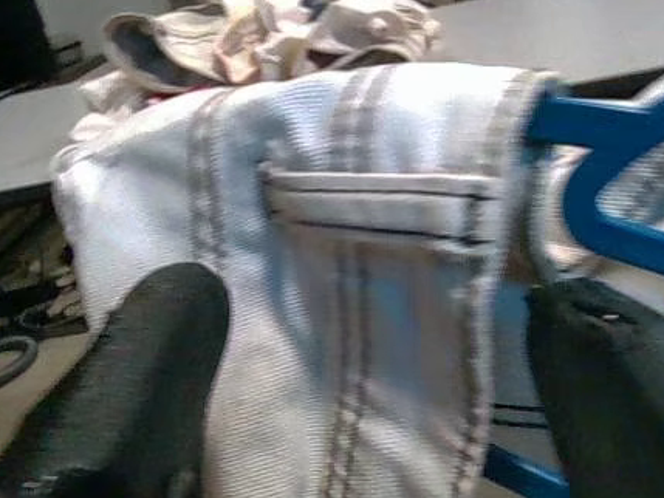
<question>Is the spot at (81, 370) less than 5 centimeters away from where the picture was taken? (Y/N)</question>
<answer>N.</answer>
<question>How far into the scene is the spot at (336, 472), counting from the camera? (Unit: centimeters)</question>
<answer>Close to 11.9 centimeters.</answer>
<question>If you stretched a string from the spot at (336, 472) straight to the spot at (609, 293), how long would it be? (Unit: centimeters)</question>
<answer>I'd say 6.1 centimeters.</answer>
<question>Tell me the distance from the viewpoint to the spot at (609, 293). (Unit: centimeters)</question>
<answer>The spot at (609, 293) sits about 8.6 centimeters away.</answer>
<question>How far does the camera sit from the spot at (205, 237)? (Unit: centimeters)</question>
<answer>12.9 centimeters from the camera.</answer>
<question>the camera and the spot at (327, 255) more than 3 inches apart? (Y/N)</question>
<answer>Y.</answer>
